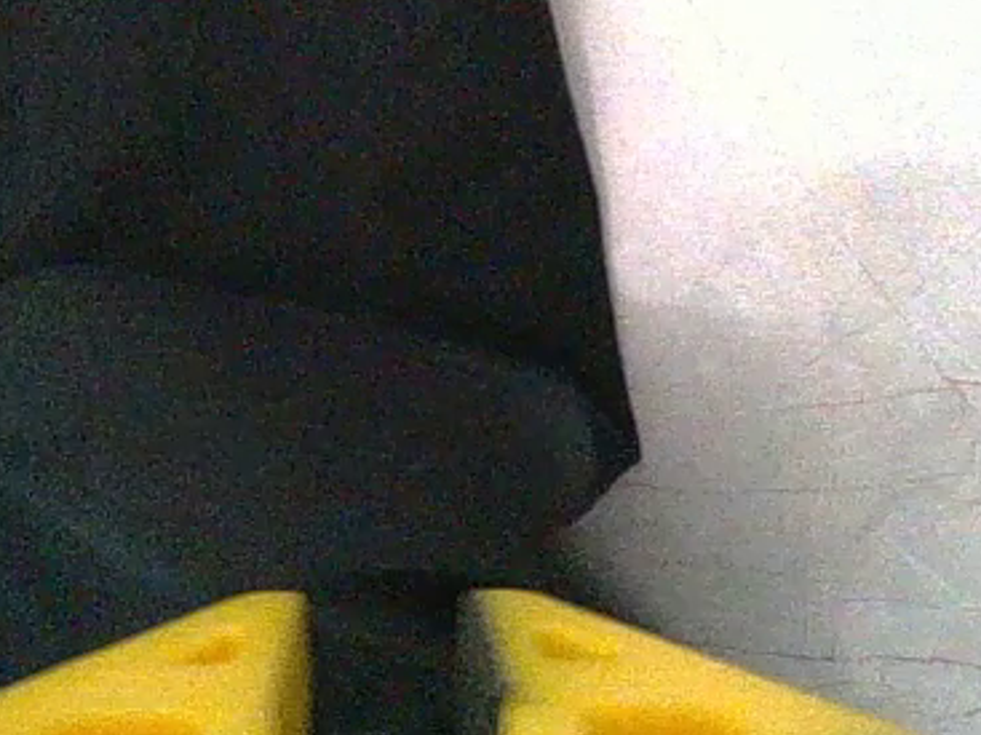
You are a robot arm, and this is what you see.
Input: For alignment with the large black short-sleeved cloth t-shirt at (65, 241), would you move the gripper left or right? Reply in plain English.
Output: The lateral correction needed for the large black short-sleeved cloth t-shirt at (65, 241) is to the left.
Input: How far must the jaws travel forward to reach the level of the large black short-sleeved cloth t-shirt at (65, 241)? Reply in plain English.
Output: Looking down the gripper's axis, the fingertips are behind the large black short-sleeved cloth t-shirt at (65, 241) by 5.2 inches.
